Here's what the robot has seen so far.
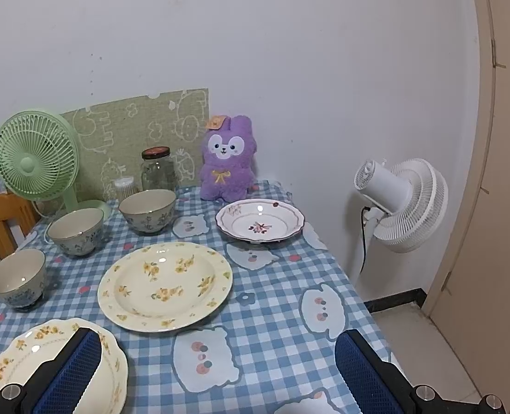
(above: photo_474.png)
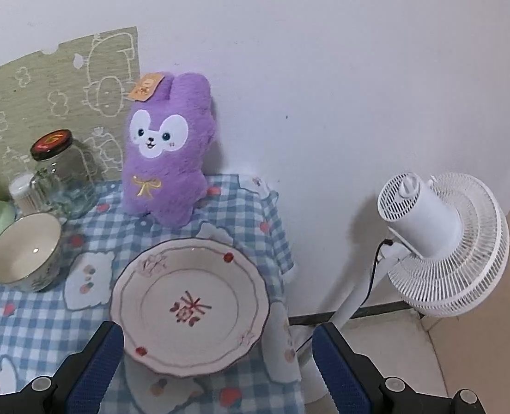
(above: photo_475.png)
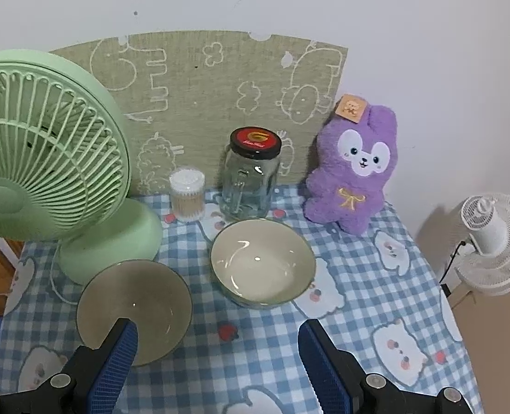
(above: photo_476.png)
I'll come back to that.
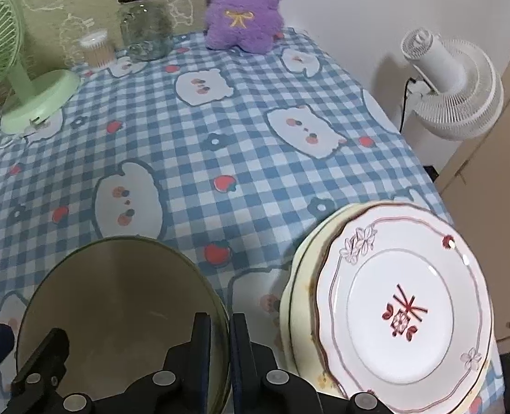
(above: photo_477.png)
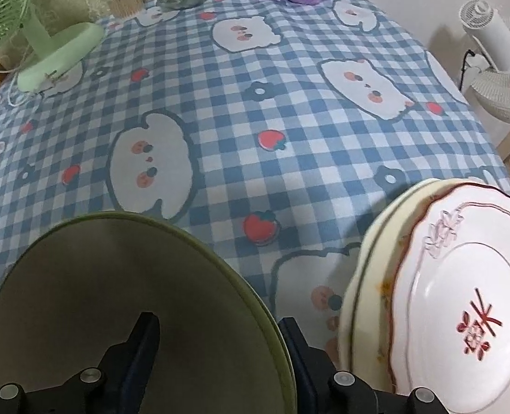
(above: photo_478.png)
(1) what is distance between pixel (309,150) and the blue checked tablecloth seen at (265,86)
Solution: 3.5 inches
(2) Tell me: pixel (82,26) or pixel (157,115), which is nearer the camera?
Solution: pixel (157,115)
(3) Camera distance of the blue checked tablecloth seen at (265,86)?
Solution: 10.4 inches
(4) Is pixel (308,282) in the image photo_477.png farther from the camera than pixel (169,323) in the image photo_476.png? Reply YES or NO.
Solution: NO
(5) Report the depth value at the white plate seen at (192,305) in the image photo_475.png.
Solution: 12.3 inches
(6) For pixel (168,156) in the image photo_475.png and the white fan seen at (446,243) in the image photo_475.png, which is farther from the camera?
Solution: the white fan seen at (446,243) in the image photo_475.png
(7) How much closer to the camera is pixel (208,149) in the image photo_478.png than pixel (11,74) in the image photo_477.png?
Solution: 3.1 inches
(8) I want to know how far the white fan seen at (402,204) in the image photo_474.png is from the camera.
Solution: 28.7 inches
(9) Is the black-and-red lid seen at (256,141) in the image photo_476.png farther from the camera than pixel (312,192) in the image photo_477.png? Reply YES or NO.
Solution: YES
